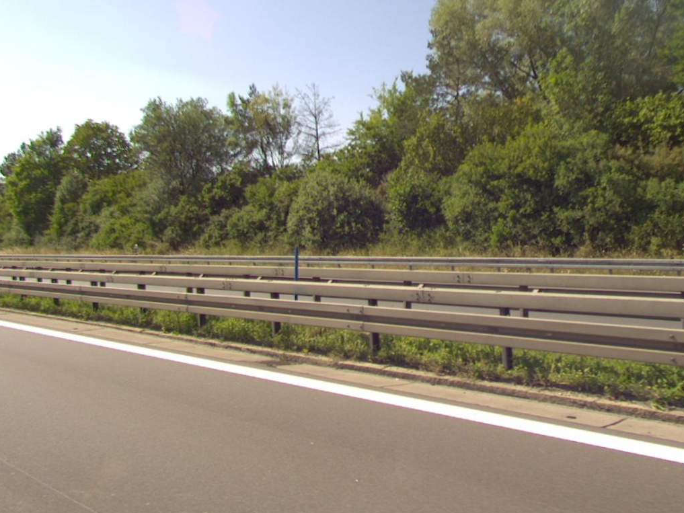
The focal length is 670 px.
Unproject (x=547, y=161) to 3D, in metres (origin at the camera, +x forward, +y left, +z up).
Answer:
(26.61, -8.39, 3.78)

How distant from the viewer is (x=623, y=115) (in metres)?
27.3

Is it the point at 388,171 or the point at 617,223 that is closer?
the point at 617,223

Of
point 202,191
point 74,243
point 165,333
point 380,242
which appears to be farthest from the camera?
point 74,243

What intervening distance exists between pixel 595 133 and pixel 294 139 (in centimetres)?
2604

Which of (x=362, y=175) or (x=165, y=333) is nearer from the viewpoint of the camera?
(x=165, y=333)

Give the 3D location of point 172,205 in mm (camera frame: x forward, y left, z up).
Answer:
(49192, 12019, 3598)

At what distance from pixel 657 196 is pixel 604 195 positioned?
1955 millimetres

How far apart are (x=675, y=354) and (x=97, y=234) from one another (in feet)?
188

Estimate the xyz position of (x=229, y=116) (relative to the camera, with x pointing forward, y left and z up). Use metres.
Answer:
(46.67, 7.67, 9.36)

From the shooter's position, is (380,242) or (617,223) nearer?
(617,223)

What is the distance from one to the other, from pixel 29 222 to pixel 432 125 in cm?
4825

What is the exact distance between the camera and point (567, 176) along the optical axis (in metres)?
25.7

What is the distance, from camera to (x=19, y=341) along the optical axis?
39.2 feet

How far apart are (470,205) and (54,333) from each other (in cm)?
2012

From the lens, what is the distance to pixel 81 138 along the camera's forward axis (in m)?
67.6

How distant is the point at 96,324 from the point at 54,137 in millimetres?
63487

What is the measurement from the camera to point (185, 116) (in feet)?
164

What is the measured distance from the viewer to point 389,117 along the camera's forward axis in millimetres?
40077

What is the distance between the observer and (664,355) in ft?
18.3

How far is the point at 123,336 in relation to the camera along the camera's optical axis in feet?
40.3

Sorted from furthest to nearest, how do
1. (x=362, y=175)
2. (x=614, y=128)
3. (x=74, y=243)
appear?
(x=74, y=243), (x=362, y=175), (x=614, y=128)

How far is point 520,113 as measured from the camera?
32.7 meters
